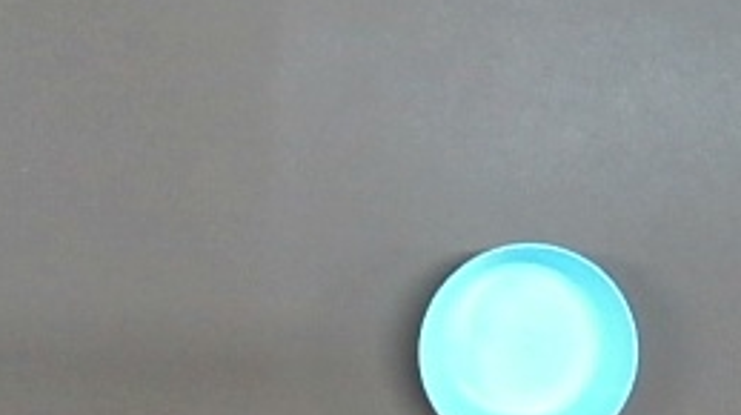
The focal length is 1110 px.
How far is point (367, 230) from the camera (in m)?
0.648
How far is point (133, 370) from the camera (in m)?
0.654
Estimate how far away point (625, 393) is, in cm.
61.5
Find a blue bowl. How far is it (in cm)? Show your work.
Position in the image: (527, 344)
Endpoints: (419, 352), (636, 352)
Size in the image = 636 - 419 = 217 px
Actual size ≈ 12.2 cm
Depth = focal length · actual size / size in the image = 1110 · 12.2 / 217 = 62.4 cm
